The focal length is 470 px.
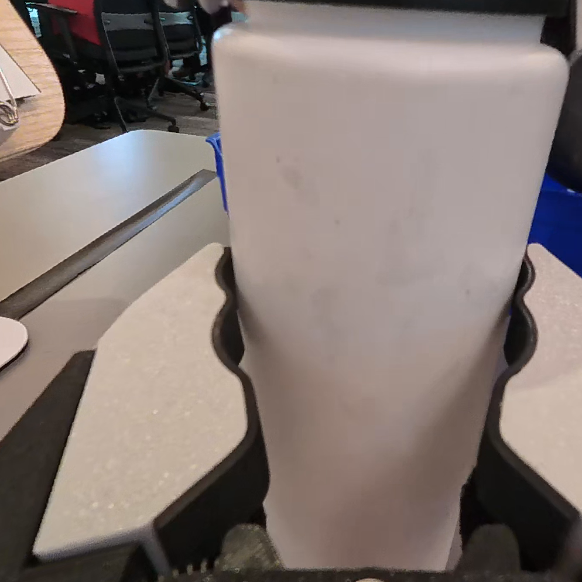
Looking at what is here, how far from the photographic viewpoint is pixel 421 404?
10.3cm

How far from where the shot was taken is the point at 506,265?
9.3cm

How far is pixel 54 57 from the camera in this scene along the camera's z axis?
2918 mm

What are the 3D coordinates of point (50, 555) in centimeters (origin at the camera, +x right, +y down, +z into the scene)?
(-2.8, 3.2, 6.5)

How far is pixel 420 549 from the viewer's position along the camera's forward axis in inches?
5.16

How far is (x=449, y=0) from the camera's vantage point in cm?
6.6

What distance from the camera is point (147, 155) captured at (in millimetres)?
623

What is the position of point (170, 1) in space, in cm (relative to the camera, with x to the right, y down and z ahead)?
(-2.1, -5.4, 9.2)

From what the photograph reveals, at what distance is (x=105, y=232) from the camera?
1.430ft

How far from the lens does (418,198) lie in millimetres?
79

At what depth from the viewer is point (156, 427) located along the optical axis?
0.08 metres

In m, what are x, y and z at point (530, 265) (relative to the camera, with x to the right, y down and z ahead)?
(0.058, -0.006, 0.104)
